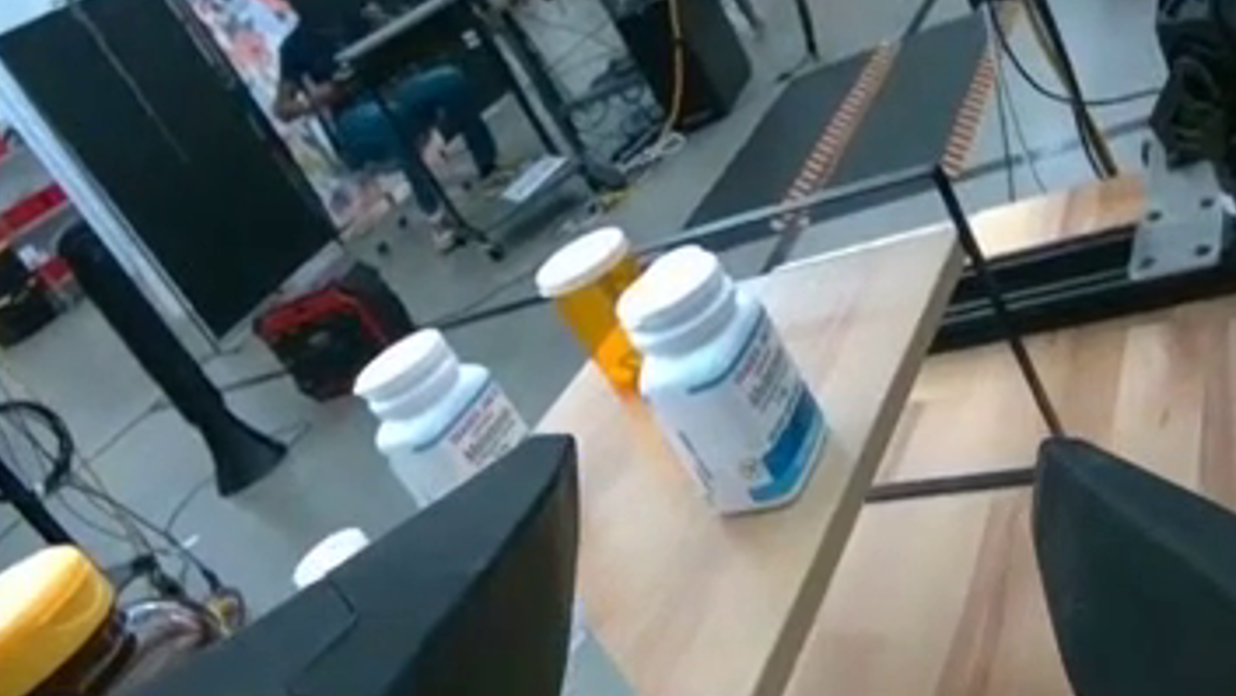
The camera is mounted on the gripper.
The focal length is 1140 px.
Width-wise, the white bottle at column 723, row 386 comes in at 4.8 centimeters.
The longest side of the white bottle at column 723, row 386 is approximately 9.2 centimeters.
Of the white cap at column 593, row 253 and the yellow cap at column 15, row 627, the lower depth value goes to the yellow cap.
